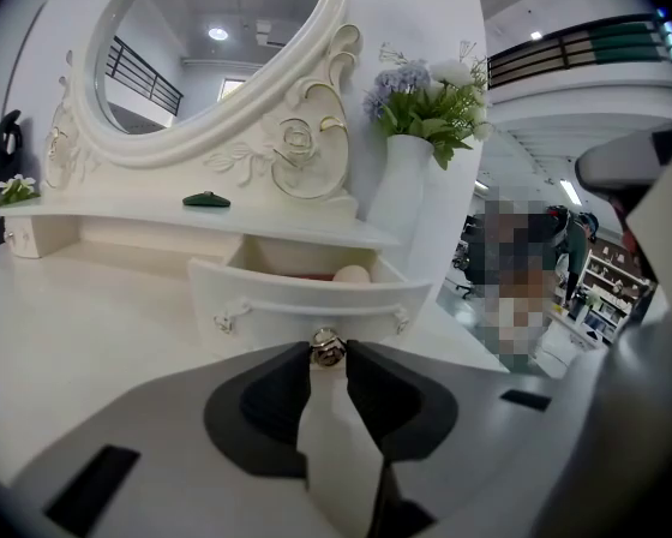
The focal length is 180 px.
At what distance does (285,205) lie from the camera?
0.839 ft

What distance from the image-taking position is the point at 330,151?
240 mm

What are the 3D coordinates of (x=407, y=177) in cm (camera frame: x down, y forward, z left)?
(-13.6, 24.4, -10.9)

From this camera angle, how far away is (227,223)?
133mm

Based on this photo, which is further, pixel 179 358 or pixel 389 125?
pixel 389 125

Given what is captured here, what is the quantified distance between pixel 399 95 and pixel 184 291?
370mm

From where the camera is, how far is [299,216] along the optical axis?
9.01 inches

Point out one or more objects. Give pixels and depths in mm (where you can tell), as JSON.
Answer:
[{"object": "oval mirror", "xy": [208, 45]}, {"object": "drawer", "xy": [297, 302], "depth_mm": 100}, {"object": "raised shelf", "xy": [117, 211]}, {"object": "desk", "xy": [45, 334]}]

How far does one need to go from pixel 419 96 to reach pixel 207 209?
306 mm

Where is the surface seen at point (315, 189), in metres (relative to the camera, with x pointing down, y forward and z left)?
(-0.122, 0.257, 0.031)

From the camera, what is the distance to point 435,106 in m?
0.175

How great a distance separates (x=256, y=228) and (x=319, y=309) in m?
0.087

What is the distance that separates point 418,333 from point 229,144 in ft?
1.193

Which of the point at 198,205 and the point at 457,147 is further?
the point at 457,147

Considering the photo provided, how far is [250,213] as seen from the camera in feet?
0.617

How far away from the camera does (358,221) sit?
289 millimetres

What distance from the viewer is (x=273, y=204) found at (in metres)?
0.251

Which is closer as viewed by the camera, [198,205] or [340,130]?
[198,205]
